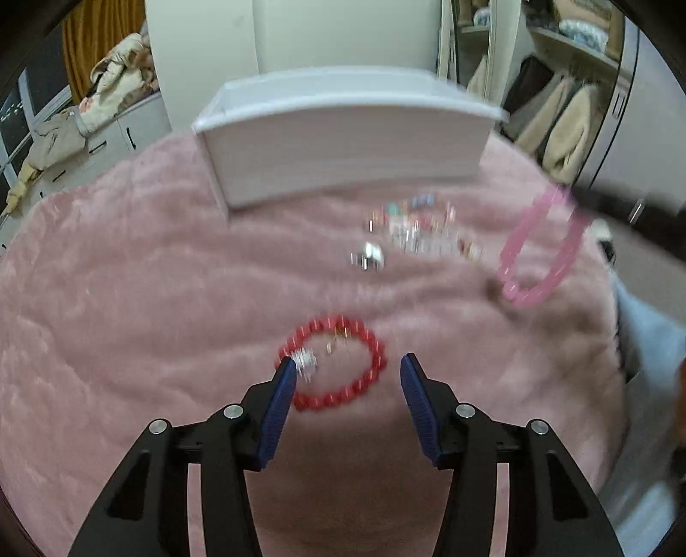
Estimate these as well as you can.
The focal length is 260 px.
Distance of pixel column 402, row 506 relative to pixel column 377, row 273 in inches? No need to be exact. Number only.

6

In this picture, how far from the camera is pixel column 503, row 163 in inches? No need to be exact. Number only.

11

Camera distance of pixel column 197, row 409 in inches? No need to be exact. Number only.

6

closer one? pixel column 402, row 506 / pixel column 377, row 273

pixel column 402, row 506

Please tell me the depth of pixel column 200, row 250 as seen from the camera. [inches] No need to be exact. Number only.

9

